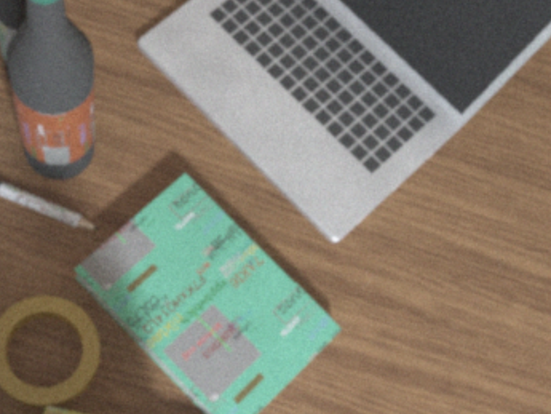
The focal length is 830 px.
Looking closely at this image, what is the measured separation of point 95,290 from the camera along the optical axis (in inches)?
31.93

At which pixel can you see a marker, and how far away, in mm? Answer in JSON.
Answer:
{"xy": [39, 205], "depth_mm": 849}

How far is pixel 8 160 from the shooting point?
2.864ft

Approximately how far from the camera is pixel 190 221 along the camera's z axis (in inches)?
33.80

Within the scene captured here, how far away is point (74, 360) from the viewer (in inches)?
31.93

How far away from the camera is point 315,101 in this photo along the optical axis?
96.0 centimetres

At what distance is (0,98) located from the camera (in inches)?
35.32

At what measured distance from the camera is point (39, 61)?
0.683m

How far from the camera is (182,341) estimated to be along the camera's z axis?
2.661 ft
